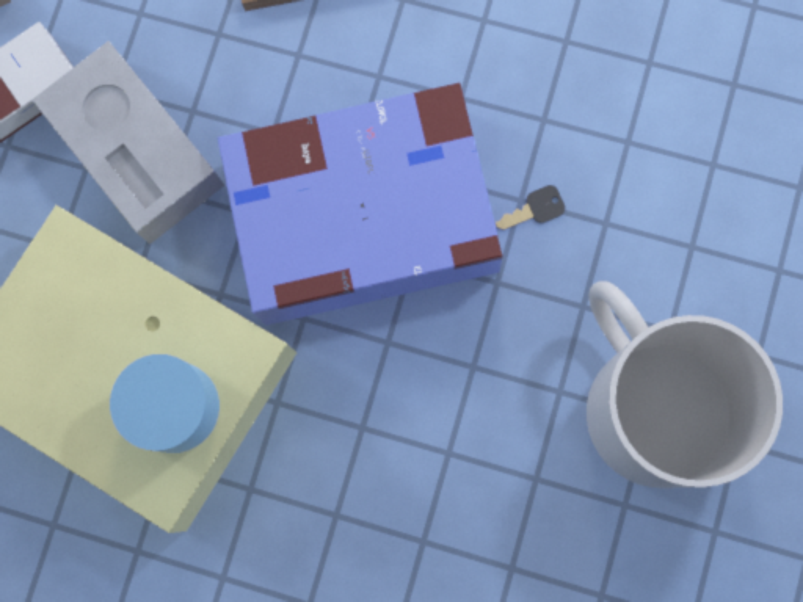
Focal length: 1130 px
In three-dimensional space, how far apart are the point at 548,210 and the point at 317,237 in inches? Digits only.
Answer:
5.5
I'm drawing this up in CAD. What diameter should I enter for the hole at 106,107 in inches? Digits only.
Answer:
1.1
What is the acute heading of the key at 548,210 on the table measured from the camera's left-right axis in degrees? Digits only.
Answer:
23
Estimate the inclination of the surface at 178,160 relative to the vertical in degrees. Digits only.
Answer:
90
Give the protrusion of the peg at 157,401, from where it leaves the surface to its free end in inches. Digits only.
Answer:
1.4
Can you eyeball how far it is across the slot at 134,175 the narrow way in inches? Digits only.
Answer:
0.6
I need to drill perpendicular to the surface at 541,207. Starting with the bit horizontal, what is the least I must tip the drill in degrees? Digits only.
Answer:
90
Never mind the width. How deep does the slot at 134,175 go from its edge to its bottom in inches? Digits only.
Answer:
0.2
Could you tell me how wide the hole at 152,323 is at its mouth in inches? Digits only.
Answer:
0.3
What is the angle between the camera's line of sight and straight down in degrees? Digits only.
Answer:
10
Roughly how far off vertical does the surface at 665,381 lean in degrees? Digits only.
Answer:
90
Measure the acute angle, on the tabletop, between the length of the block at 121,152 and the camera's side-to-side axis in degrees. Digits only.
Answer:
51
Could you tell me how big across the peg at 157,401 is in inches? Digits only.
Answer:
2.0
